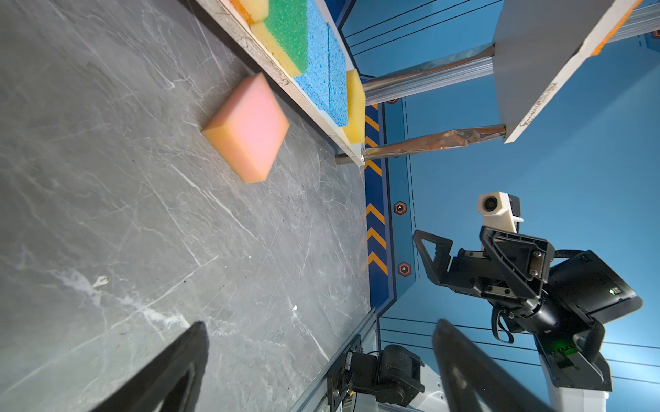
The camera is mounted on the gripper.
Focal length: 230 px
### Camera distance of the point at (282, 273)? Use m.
I'd say 0.327 metres.

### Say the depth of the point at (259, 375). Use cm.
About 27.3 centimetres.

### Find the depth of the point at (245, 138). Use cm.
It's 23.5 centimetres away.

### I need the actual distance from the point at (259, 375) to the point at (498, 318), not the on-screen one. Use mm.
Estimated: 314 millimetres.

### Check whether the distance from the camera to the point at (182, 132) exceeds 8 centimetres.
yes

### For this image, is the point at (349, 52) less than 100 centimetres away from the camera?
yes

